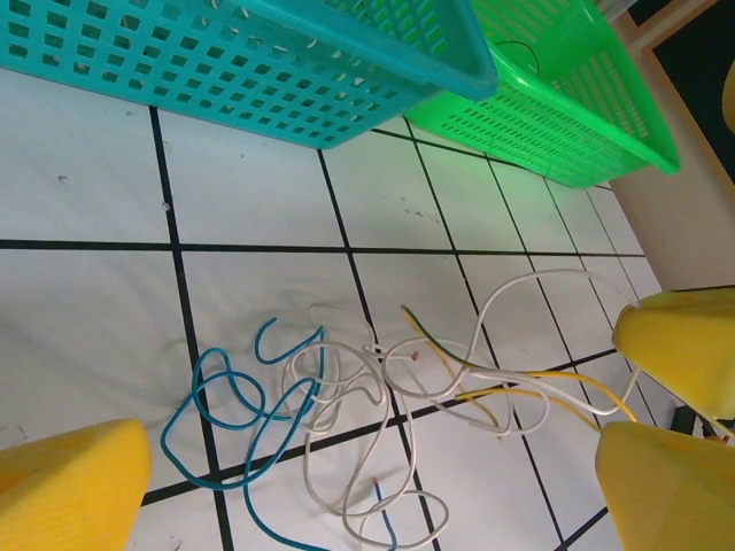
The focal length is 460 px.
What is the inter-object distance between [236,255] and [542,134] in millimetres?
287

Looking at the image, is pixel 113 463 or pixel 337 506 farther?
pixel 337 506

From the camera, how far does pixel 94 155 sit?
19.9cm

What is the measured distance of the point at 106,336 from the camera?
0.567 ft

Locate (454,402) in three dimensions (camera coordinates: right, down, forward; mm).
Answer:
(53, 74, 270)

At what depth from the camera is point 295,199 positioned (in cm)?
26.0

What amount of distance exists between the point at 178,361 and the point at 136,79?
0.12 metres

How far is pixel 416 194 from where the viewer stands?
33.4cm

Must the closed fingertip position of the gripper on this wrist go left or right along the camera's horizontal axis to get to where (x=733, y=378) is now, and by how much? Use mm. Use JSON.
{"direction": "right", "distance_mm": 110}

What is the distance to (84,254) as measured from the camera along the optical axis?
0.18 meters

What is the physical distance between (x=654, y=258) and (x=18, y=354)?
71.8 centimetres

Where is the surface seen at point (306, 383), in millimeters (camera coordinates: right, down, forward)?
(-28, 50, 216)

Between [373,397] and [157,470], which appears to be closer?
[157,470]

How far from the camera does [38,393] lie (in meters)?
0.15

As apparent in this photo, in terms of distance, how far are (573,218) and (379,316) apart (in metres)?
0.33

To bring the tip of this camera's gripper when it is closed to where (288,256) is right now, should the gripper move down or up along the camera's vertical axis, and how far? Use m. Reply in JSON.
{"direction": "up", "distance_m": 0.046}

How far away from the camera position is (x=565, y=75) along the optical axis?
57.9 cm

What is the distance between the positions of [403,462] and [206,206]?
0.16 metres

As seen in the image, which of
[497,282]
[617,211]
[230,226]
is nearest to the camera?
[230,226]

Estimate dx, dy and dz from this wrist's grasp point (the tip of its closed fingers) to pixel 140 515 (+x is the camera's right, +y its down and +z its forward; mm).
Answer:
(-80, 49, 63)

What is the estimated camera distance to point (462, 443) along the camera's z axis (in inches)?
10.25

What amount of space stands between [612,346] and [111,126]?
1.422 feet

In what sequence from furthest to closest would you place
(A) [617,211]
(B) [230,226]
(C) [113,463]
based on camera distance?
1. (A) [617,211]
2. (B) [230,226]
3. (C) [113,463]

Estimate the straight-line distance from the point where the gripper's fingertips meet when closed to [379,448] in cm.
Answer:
14.1

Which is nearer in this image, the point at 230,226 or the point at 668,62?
the point at 230,226

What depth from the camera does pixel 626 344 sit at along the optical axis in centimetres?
15.9

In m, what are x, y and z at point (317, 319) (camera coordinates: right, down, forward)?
(-0.025, 0.022, 0.235)
